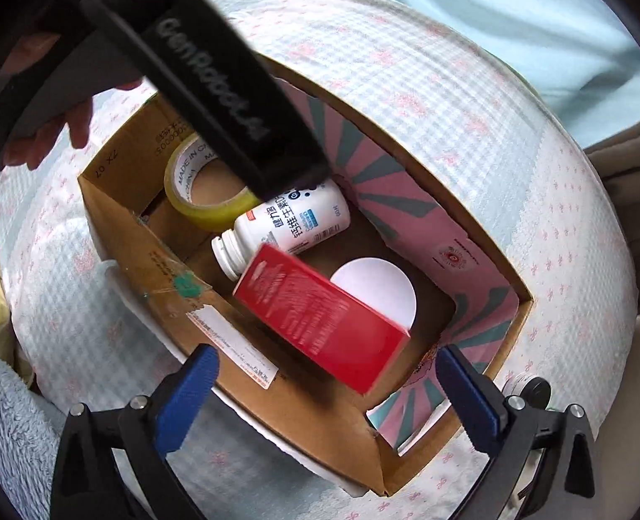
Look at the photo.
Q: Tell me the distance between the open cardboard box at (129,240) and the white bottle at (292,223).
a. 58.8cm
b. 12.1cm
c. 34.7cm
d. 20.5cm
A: b. 12.1cm
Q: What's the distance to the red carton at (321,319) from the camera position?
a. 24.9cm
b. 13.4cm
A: b. 13.4cm
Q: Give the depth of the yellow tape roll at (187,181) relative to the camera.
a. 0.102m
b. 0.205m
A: b. 0.205m
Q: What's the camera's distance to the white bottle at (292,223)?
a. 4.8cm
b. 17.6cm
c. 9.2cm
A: b. 17.6cm
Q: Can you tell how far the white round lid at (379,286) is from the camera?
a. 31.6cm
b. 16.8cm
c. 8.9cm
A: b. 16.8cm
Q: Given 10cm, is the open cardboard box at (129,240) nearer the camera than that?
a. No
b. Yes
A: a. No
